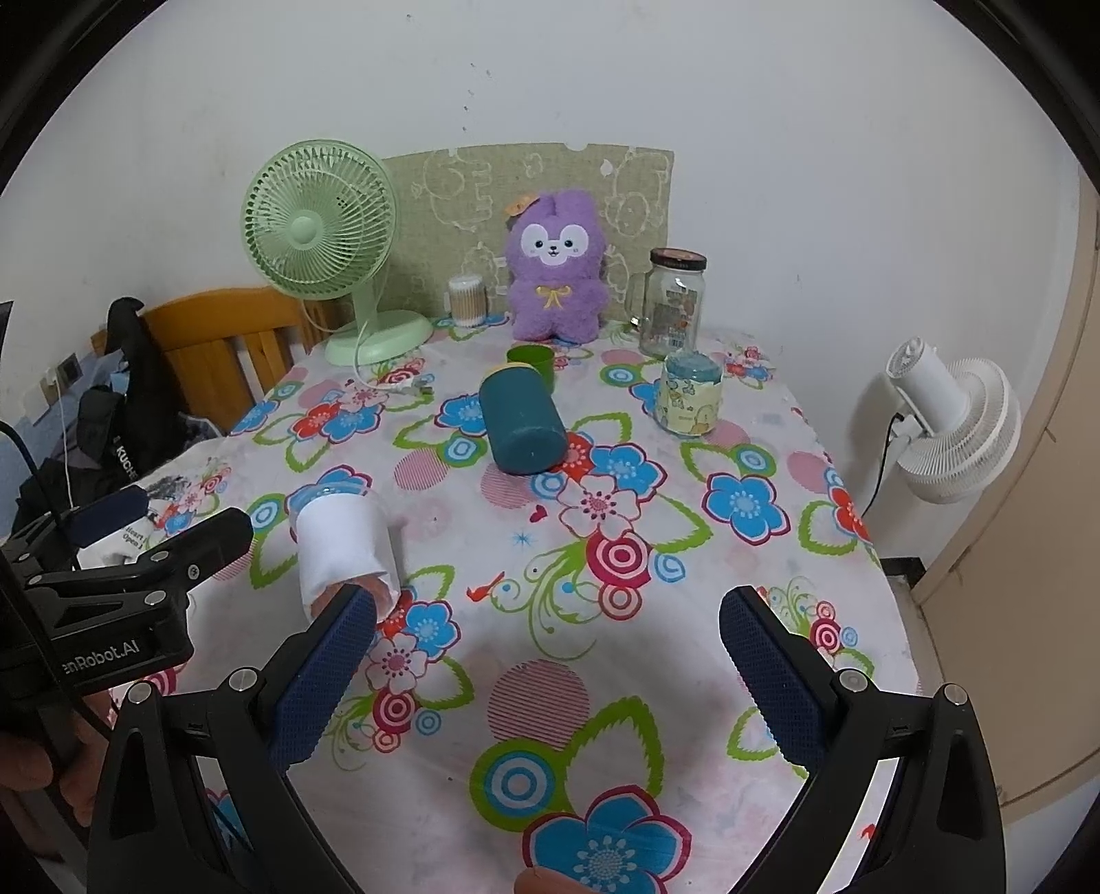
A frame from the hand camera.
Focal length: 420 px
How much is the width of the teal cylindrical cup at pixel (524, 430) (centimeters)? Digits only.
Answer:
6.1
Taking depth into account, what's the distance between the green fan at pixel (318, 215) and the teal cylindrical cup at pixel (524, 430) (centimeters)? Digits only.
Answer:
35.6
